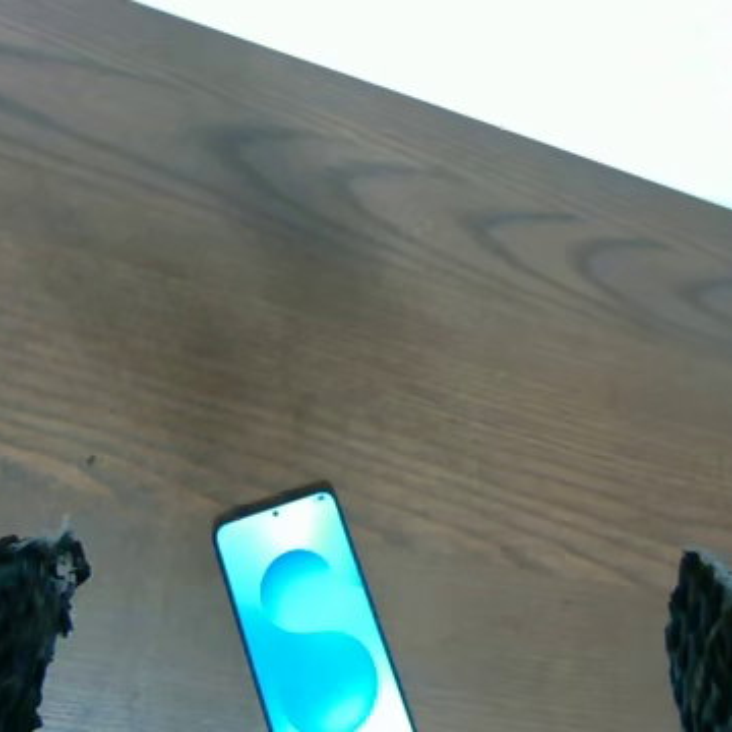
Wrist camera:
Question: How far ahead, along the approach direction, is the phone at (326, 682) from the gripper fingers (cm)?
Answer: The remaining forward travel before the fingers are even with the phone at (326, 682) is 17.8 cm.

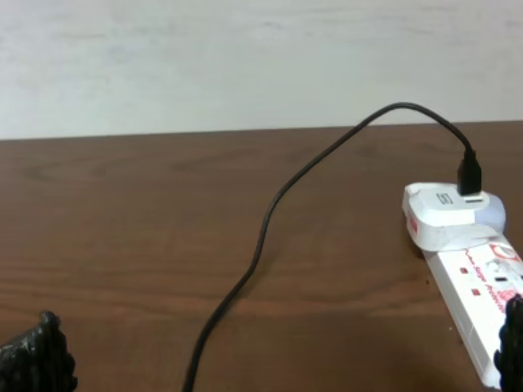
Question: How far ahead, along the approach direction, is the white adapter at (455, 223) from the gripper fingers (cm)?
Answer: The remaining forward travel before the fingers are even with the white adapter at (455, 223) is 21.2 cm.

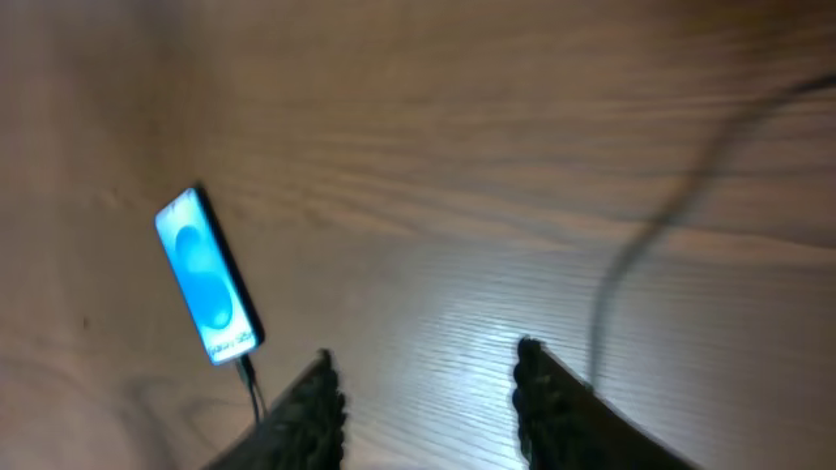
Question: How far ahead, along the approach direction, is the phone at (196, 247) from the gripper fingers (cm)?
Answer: The remaining forward travel before the fingers are even with the phone at (196, 247) is 27.6 cm.

